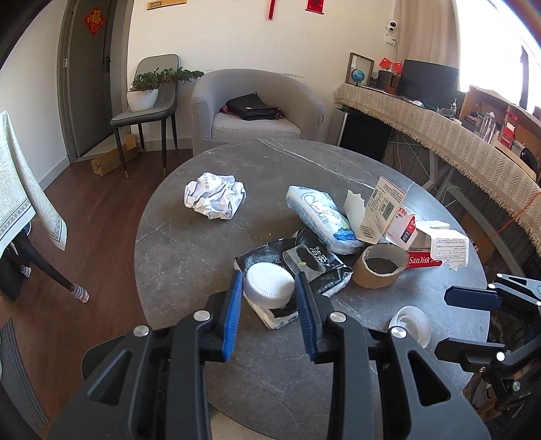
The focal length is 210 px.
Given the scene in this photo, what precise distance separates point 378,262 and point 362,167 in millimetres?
238

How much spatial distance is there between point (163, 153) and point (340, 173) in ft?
3.868

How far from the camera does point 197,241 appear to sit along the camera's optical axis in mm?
176

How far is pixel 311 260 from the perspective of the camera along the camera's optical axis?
14.4 cm

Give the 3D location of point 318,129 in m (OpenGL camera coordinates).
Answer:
(0.271, 0.517, -1.029)

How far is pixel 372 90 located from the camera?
1.040 m

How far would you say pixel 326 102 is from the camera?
1477 mm

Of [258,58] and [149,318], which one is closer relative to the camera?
[149,318]

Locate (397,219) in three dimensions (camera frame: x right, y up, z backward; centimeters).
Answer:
(13.5, 0.6, -18.9)

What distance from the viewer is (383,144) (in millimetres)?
1457

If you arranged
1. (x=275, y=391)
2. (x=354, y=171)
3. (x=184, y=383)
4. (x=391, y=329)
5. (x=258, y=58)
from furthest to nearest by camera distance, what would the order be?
(x=258, y=58)
(x=354, y=171)
(x=275, y=391)
(x=391, y=329)
(x=184, y=383)

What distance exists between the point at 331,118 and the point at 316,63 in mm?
500

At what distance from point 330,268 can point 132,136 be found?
1.808m

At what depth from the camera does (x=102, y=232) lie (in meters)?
0.797

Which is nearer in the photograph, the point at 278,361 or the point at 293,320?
the point at 278,361

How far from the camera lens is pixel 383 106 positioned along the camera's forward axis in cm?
97.0

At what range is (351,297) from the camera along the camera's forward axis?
150mm

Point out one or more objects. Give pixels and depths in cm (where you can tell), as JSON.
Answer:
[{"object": "potted plant", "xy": [145, 98], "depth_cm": 95.7}, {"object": "cardboard ring", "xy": [379, 267]}, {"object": "grey armchair", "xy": [257, 128], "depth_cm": 98.8}, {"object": "dark bin", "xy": [98, 355]}, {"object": "long desk", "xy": [440, 129]}, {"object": "white ribbed cap", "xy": [269, 288], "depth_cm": 11.5}]
